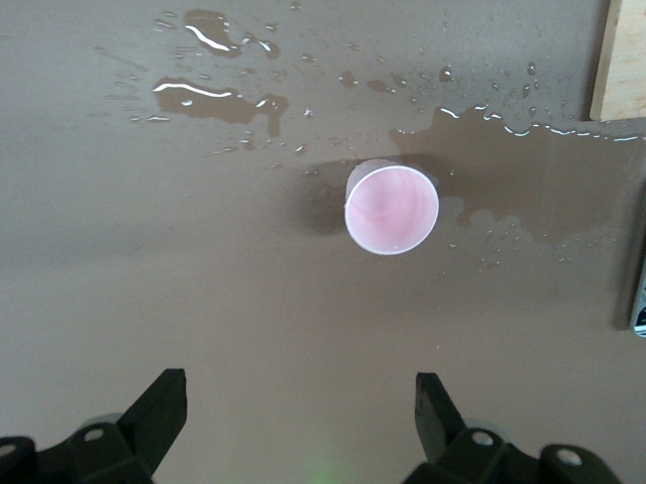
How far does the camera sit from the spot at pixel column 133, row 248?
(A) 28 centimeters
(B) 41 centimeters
B
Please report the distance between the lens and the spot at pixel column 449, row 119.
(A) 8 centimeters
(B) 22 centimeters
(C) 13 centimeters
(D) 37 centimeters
D
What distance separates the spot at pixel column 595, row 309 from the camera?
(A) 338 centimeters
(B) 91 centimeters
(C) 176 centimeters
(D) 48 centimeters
D
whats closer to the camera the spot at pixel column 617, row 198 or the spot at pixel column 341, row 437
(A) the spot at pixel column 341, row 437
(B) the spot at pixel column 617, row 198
B
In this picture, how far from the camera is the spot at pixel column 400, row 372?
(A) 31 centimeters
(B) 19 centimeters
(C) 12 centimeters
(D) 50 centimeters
D
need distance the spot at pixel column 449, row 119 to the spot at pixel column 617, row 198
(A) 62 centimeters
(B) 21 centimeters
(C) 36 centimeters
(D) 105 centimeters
B
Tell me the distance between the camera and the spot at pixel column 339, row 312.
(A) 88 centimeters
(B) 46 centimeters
B
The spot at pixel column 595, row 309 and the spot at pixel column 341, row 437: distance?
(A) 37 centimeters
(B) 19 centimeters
A
